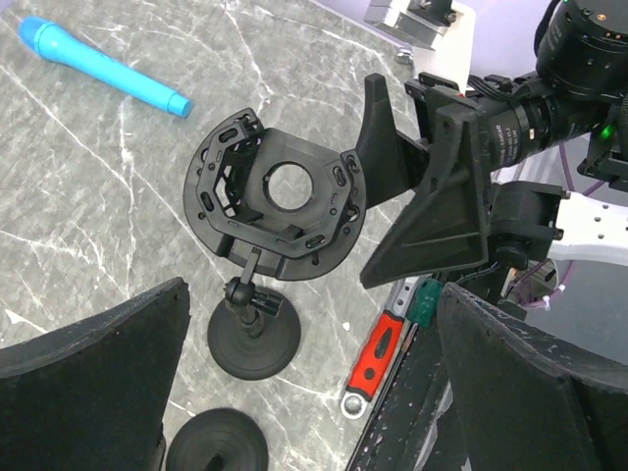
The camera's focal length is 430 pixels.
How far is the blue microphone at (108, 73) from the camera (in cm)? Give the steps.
Real size ≈ 24.0 cm
Edge pixels: (21, 24), (186, 117)
Size in the image = √((186 − 21)² + (117 − 24)²) = 189 px
Depth = focal length × real size ÷ size in the image = 430 × 24.0 ÷ 189 = 54.6 cm
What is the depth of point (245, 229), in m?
0.231
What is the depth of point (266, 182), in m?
0.284
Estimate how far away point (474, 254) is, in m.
0.273
